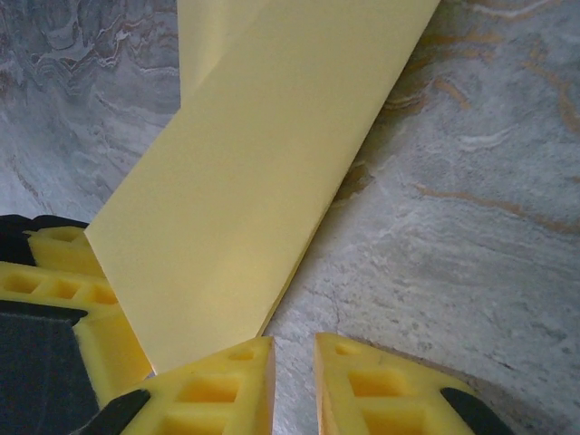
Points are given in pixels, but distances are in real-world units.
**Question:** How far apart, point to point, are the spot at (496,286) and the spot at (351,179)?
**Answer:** 3.9 cm.

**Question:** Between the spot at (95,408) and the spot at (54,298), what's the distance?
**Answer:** 3.6 cm.

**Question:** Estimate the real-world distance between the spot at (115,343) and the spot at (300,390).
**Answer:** 6.0 cm.

